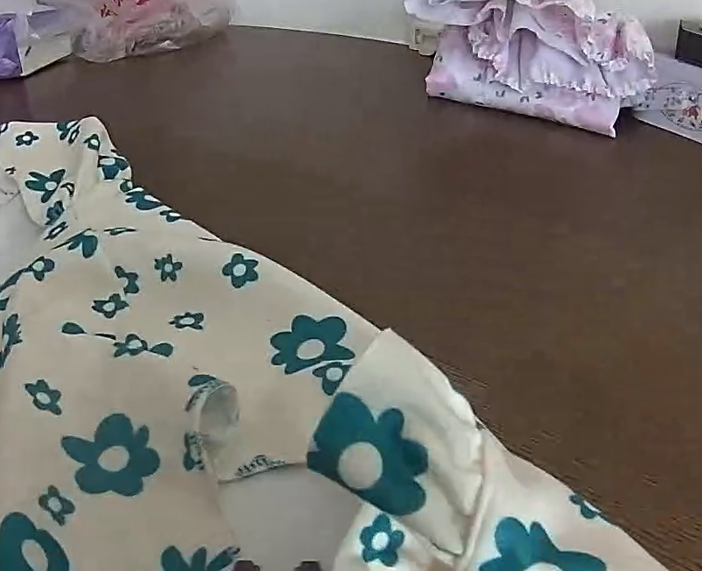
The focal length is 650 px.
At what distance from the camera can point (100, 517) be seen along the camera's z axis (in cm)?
17.0

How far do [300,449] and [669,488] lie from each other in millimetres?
125

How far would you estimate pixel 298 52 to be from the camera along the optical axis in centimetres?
68.6

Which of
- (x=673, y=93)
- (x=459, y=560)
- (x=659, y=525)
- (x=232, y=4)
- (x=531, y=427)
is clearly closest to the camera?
(x=459, y=560)

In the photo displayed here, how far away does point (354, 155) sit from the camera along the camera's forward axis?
0.422 m

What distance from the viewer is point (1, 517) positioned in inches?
6.33

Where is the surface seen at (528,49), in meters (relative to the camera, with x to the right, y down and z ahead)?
(0.137, -0.186, 0.473)

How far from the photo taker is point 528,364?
9.78 inches

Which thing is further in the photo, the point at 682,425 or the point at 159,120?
the point at 159,120

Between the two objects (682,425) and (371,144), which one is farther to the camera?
(371,144)

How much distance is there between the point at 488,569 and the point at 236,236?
0.780ft

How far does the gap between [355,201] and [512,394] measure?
16.7cm

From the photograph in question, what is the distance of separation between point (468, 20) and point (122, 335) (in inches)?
14.95

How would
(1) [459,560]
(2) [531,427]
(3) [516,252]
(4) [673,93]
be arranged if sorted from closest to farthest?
(1) [459,560] < (2) [531,427] < (3) [516,252] < (4) [673,93]

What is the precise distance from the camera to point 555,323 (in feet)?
0.892

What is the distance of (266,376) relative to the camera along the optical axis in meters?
0.222

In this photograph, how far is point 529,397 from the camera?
0.232 m

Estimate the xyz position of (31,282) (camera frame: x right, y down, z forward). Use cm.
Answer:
(-13.6, -0.6, 26.0)

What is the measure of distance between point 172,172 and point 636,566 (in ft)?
1.162

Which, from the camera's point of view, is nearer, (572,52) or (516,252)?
(516,252)

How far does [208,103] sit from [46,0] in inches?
14.11

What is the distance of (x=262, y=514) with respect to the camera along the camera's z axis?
176 millimetres

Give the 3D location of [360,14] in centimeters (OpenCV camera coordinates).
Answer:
(1.8, -33.4, 75.6)
